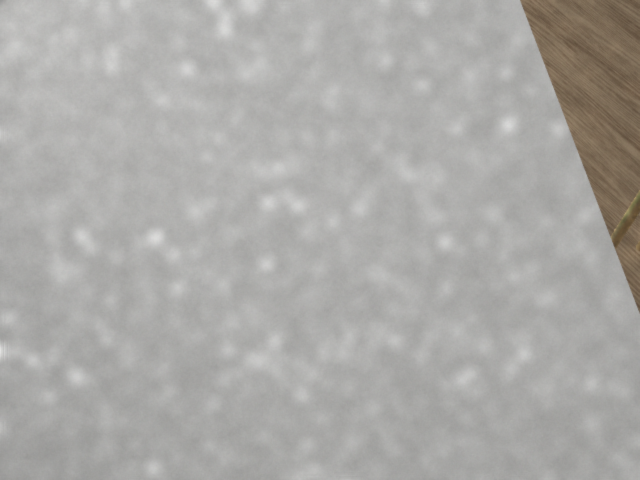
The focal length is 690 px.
Query: From where this photo was taken, how far away is the spot at (402,249)? Give it in meters. Just the number.
Result: 0.131
Query: Who's farther from the camera here, the spot at (440,393) or the spot at (61,189)?
Result: spot at (61,189)
Query: Measure the spot at (264,250) to the spot at (61,189), straight line. Give it in meters. Just the number.
Result: 0.044
Query: Please compute the straight-line distance between the spot at (402,249) and the spot at (440,393). Give it in meters. Just the number.
Result: 0.029
Query: need distance the spot at (288,218) to the spot at (136,322)
Give it in meters. Just the number.
Result: 0.035
Query: I'd like the distance from the camera to the spot at (288,218). Give it in meters. Just the number.
Result: 0.135
Query: Depth reading at the spot at (264,250)? Give it in meters. Just the number.
Result: 0.131
